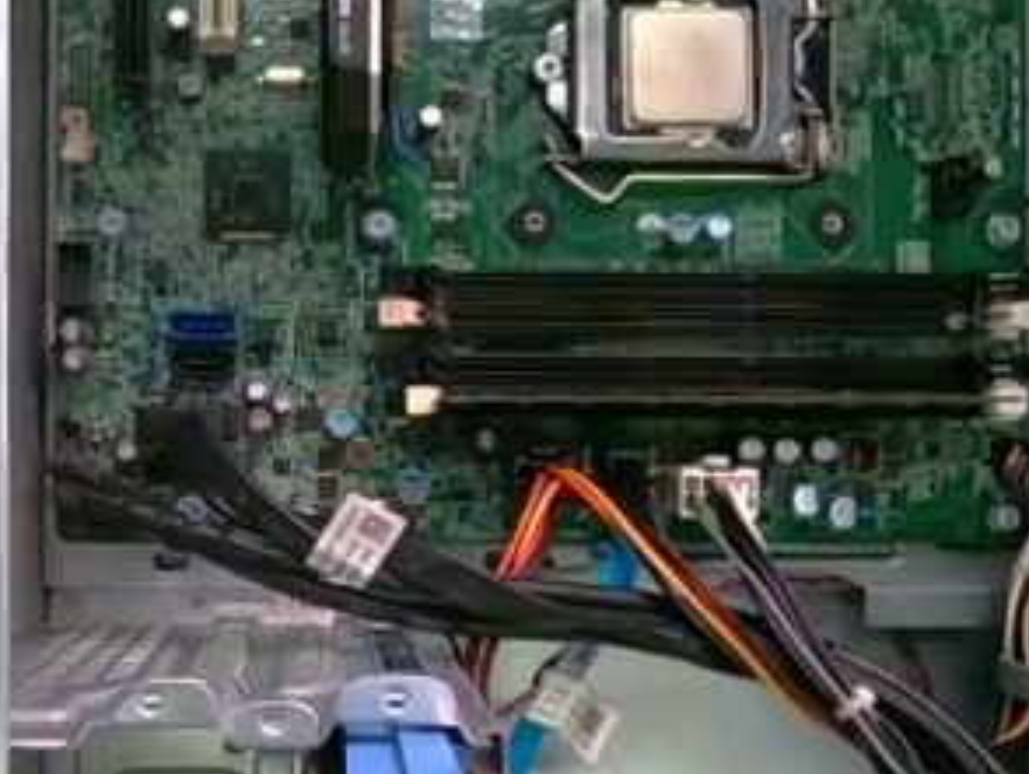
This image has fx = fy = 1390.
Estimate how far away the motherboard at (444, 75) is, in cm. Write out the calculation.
Physical span ≈ 24.4 cm
Endpoints: (57, 75), (1027, 75)
Span in the image = 1027 − 57 = 970 px
Depth = focal length × physical span ÷ span in the image = 1390 × 24.4 ÷ 970 = 35.0 cm
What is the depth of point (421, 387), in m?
0.331
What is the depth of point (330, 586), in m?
0.283
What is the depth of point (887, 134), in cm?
34.7
